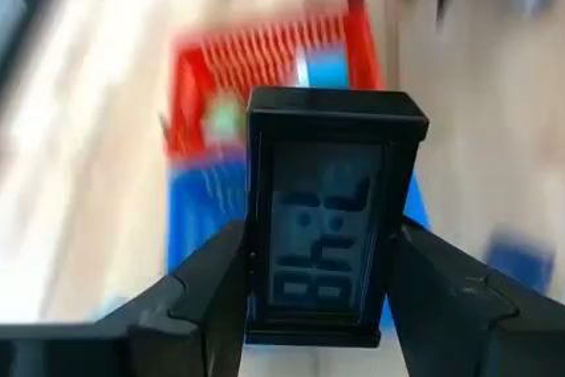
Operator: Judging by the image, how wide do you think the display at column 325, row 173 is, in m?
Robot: approx. 0.023 m
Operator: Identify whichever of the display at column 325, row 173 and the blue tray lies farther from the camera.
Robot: the blue tray
